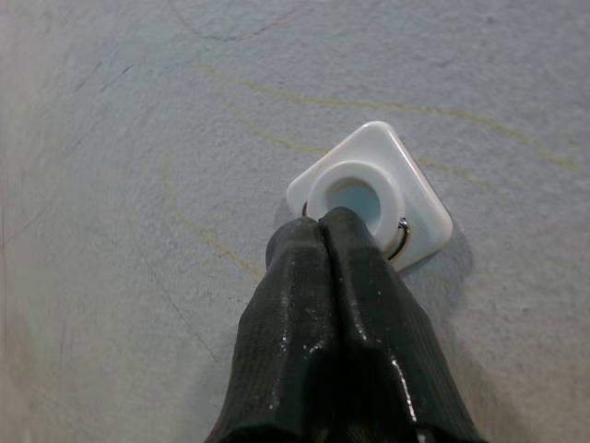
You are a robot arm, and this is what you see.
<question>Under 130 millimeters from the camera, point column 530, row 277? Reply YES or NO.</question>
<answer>YES</answer>
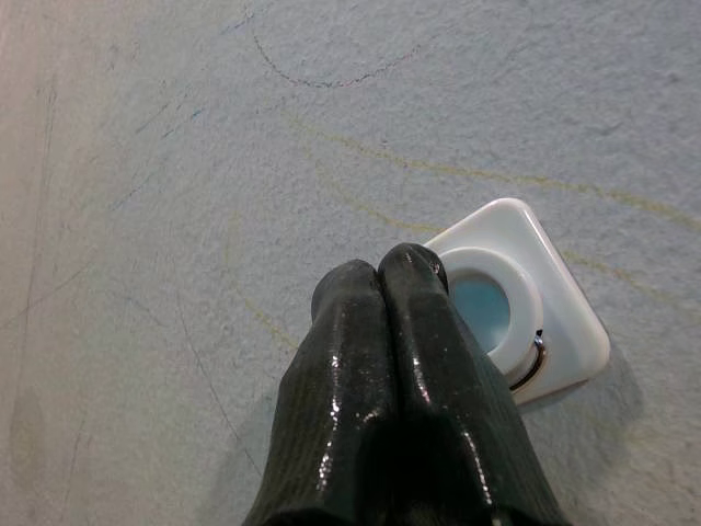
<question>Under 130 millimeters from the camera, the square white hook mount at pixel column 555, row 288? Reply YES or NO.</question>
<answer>YES</answer>
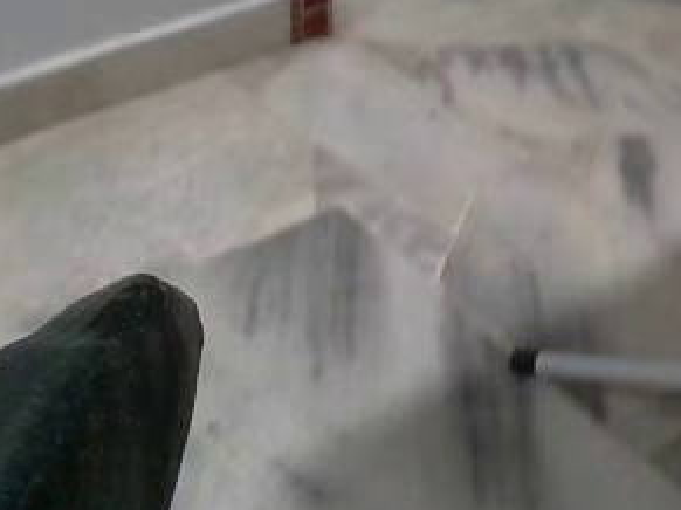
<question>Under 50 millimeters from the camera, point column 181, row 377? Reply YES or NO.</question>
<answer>NO</answer>
